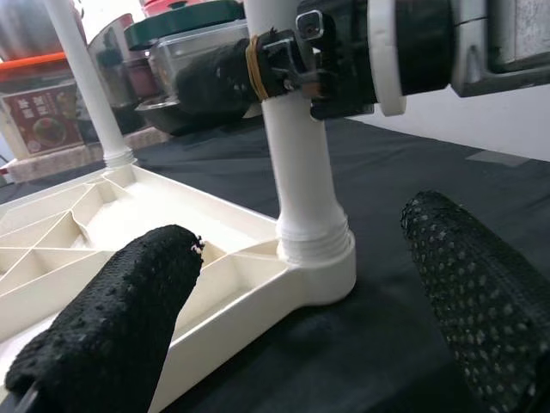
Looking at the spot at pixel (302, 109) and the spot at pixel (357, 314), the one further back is the spot at pixel (357, 314).
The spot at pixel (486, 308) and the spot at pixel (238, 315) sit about 151 millimetres from each other.
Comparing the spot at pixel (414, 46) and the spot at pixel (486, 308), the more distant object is the spot at pixel (414, 46).
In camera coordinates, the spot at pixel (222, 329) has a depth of 190 millimetres.
